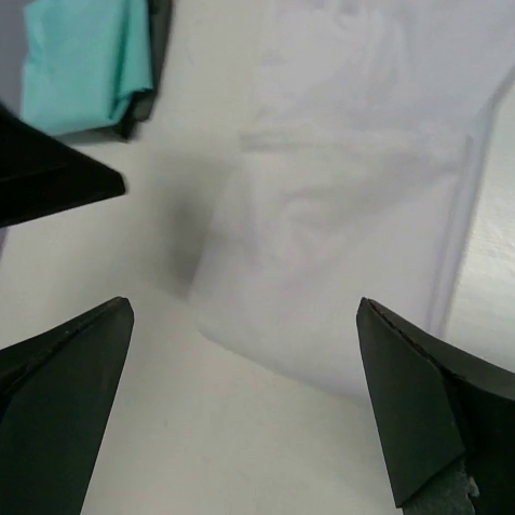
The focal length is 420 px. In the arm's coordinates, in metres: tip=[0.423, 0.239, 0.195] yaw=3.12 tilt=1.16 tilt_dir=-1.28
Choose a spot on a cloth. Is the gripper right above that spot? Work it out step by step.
Cloth: at (346, 206)
Going straight down, the gripper lands at: (403, 324)
Error right in the picture ≈ -0.041 m
Error up in the picture ≈ 0.092 m
Picture right, in the arm's axes = (cos(yaw), sin(yaw)) = (cos(3.12), sin(3.12)) = (-1.000, 0.022)
Picture up, in the arm's axes = (-sin(yaw), cos(yaw)) = (-0.022, -1.000)
Move = error right × picture right + error up × picture up = -0.041 × (-1.000, 0.022) + 0.092 × (-0.022, -1.000) = (0.039, -0.093) m
Goal = tip + move = (0.423, 0.239) + (0.039, -0.093) = (0.462, 0.146) m
Distance to move = √(0.039² + (-0.093)²) = 0.101 m
Lined up (within 0.02 m)? 0.101 ≥ 0.02, so no
